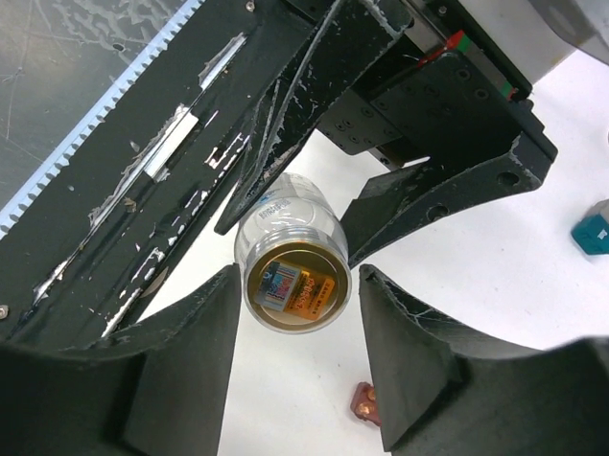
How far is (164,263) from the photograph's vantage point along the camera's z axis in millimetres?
322

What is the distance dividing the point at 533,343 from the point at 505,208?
144 mm

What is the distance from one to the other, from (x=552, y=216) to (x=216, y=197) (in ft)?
1.203

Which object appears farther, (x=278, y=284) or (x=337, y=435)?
(x=337, y=435)

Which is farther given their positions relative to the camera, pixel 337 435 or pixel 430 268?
pixel 430 268

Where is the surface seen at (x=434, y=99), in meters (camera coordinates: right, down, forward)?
(0.049, -0.048, 0.139)

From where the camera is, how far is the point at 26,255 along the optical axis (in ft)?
0.975

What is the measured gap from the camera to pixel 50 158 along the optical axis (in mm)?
313

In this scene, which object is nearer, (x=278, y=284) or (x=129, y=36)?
(x=278, y=284)

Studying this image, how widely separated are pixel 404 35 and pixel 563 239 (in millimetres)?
390

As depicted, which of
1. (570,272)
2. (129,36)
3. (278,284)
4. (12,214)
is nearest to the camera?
(278,284)

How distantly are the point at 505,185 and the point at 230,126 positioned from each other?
0.881ft

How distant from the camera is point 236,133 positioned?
353 mm

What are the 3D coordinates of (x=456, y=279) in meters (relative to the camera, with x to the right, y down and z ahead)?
(0.155, 0.052, 0.379)

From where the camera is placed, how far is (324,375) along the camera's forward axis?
1.104 ft

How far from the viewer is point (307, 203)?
0.161 metres

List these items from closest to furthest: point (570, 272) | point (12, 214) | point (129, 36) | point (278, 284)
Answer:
point (278, 284)
point (12, 214)
point (129, 36)
point (570, 272)

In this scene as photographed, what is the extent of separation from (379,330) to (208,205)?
0.852 ft

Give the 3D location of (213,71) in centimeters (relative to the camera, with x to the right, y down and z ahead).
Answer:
(-8.6, -14.9, 35.4)

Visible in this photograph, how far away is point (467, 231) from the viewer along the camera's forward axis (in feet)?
1.280

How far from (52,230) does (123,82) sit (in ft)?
0.469

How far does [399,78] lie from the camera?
144 millimetres

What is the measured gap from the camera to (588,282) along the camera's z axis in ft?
1.352
